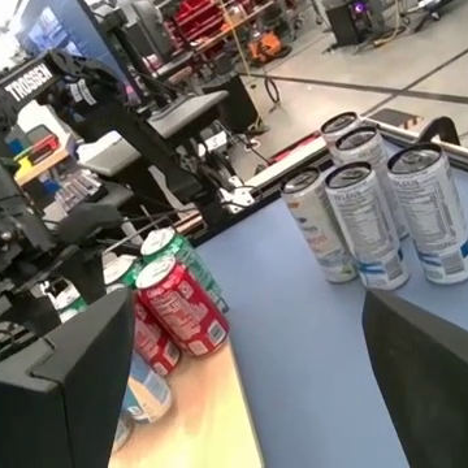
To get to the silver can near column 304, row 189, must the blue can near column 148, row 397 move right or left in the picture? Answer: right
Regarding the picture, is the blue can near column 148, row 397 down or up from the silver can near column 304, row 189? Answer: down
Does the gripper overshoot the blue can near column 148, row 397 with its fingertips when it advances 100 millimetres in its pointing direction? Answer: no
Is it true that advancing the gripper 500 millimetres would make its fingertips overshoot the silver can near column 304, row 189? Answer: yes
